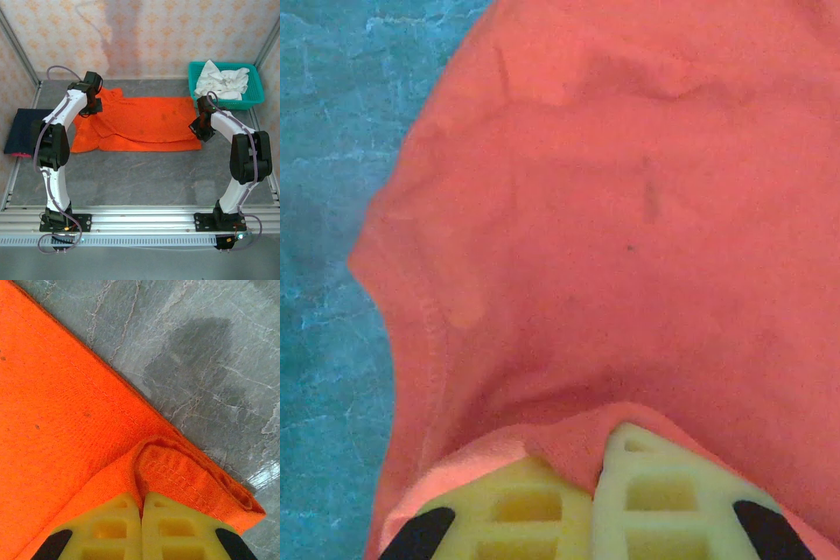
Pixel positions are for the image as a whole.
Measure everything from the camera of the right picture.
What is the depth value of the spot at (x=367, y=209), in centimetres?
20.5 cm.
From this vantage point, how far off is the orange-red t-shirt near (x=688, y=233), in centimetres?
18.3 cm.
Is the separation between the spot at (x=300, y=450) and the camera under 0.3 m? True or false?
True.
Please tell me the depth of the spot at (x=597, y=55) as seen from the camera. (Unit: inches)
7.3 in.
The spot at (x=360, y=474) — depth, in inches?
8.4 in.
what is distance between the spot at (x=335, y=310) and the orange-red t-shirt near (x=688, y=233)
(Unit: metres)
0.158 m.
